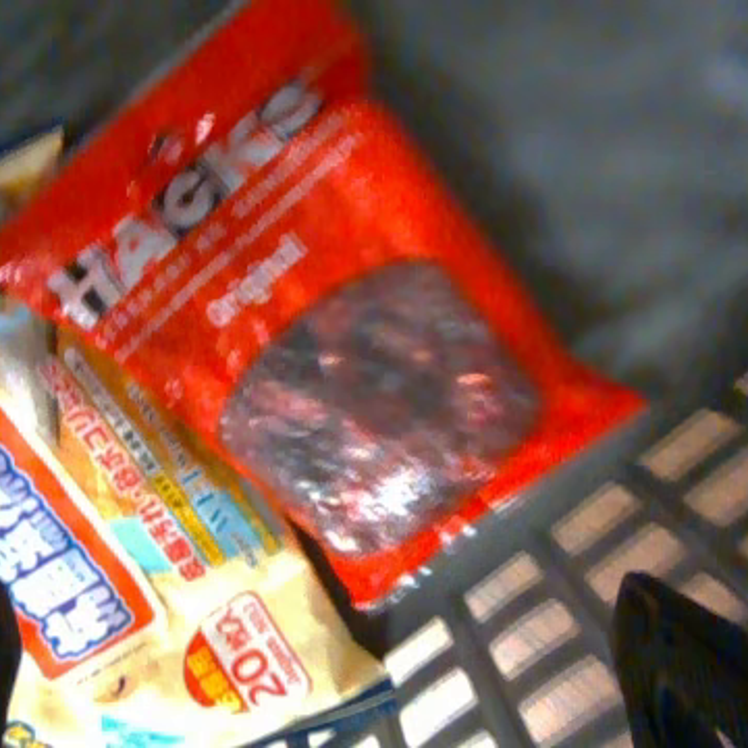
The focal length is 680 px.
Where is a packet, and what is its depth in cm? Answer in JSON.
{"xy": [250, 246], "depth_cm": 17.6}
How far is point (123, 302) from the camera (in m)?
0.180
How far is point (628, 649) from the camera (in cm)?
9.0
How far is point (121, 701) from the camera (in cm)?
21.4
